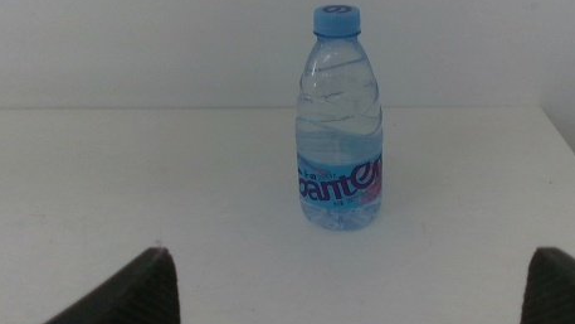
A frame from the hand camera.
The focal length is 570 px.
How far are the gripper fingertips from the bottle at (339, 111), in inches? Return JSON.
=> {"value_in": 11.3}
